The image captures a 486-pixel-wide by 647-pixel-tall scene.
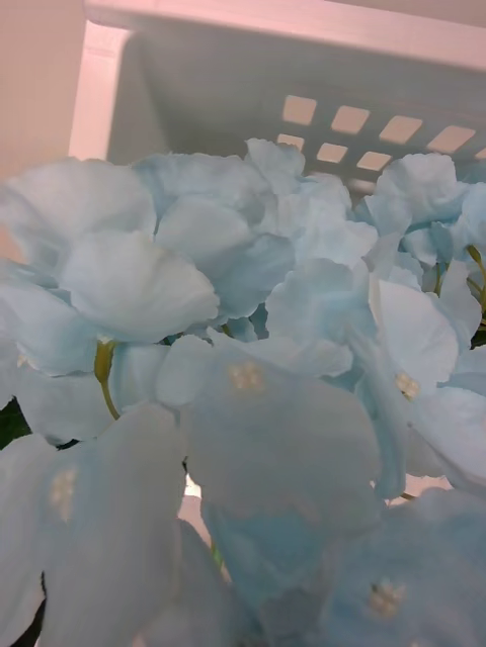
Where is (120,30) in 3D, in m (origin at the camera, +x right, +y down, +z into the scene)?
(-0.046, -0.114, 0.152)

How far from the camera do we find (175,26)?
14.5cm

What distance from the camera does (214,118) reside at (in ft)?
0.631

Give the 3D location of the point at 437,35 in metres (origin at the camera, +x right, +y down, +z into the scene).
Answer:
(0.071, -0.104, 0.142)

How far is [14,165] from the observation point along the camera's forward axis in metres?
0.270

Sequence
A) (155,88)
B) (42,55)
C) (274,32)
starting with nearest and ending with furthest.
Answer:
(274,32) → (155,88) → (42,55)

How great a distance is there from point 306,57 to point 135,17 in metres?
0.065

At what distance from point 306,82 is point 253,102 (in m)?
0.027

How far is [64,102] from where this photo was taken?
0.268 metres

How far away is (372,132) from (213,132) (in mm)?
79

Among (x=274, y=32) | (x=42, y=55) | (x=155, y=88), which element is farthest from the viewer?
(x=42, y=55)

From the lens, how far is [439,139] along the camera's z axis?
0.177 m

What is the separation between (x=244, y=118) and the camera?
18.8 centimetres

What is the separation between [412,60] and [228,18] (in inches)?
2.70

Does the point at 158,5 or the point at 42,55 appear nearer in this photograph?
the point at 158,5

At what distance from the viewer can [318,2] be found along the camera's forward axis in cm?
14.2

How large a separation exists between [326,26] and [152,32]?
0.065 m

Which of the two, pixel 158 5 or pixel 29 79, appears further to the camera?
pixel 29 79

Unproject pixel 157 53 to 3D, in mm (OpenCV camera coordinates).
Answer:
(-34, -110, 159)

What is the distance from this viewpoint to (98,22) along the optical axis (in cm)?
15.2

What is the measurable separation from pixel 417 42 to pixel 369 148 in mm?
55

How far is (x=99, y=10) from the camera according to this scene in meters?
0.147

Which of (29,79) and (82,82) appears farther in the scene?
(29,79)
